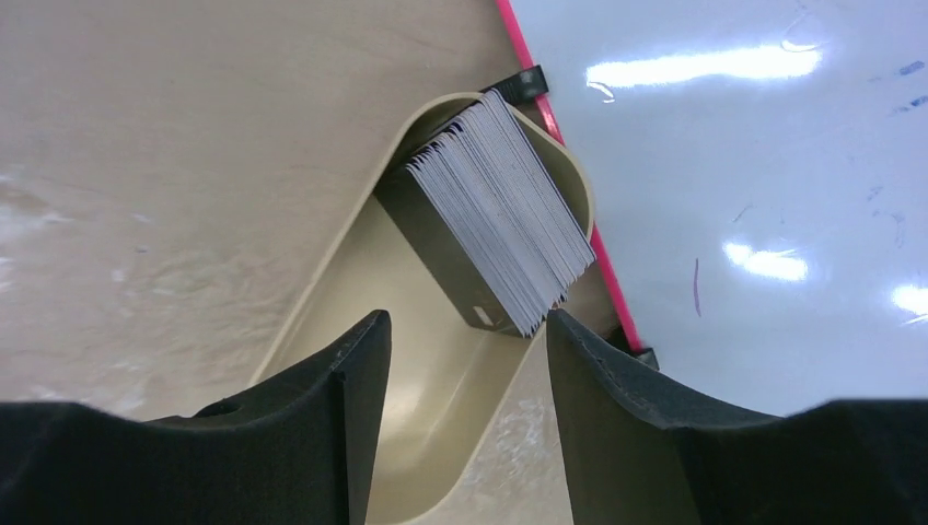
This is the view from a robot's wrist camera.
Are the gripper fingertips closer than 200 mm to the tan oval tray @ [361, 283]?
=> yes
